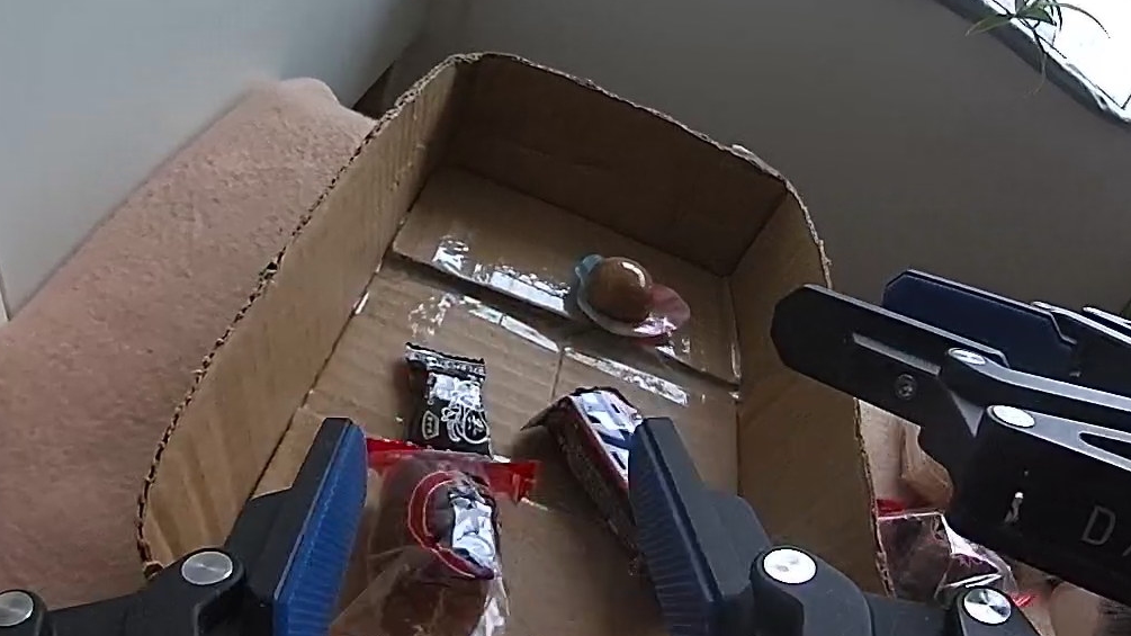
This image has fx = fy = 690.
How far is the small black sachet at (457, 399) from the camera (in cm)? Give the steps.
Actual size ≈ 2.3 cm
Edge pixels: (410, 401), (483, 398)
Apparent size = √((483 − 410)² + (401 − 398)²) = 73 px
Distance from the camera = focal length × actual size / apparent size = 690 × 2.3 / 73 = 21.7 cm
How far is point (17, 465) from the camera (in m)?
0.157
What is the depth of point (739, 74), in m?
0.710
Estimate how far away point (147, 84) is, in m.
0.249
